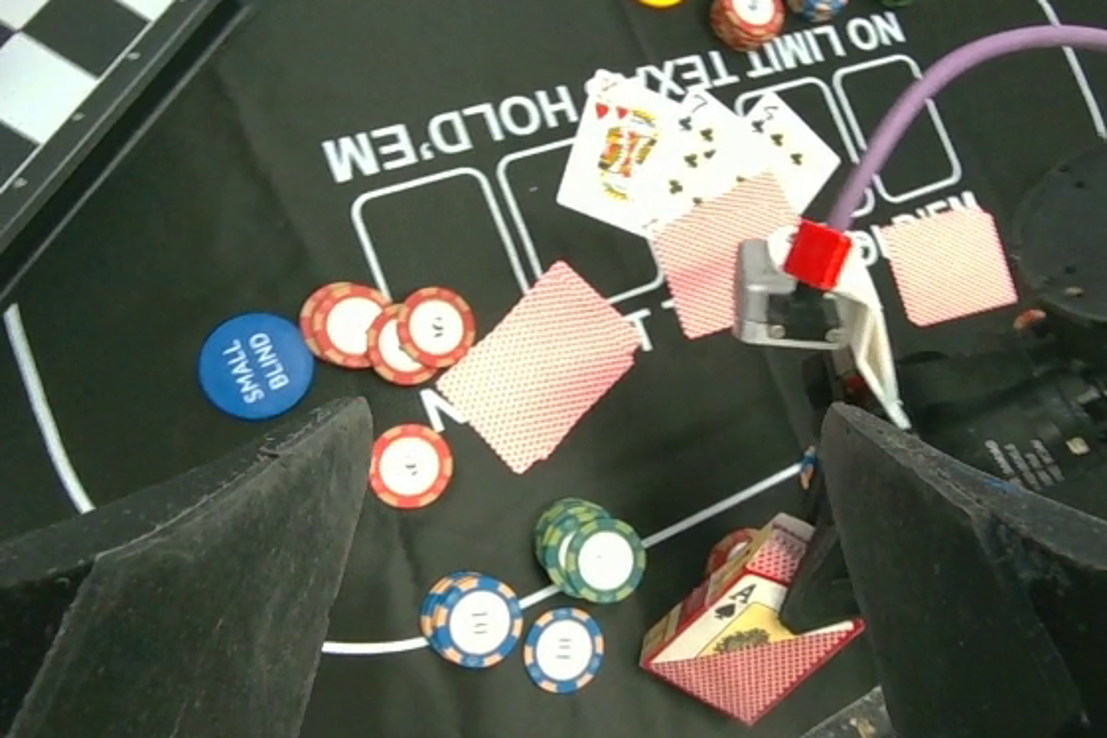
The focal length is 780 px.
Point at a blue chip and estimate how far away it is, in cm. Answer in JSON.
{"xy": [257, 360], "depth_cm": 35.5}
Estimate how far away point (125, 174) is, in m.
0.355
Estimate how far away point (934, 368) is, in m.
0.290
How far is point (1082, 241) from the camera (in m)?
0.212
